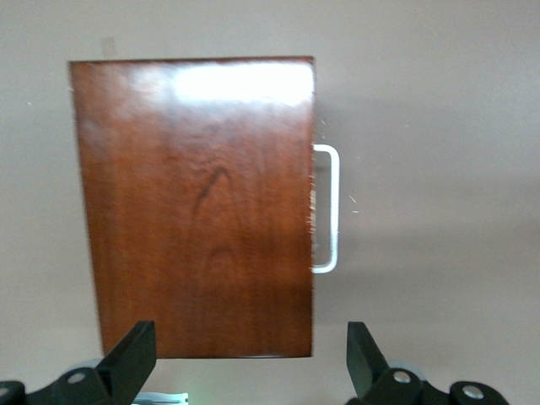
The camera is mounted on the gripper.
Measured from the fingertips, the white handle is 27.9 cm away.
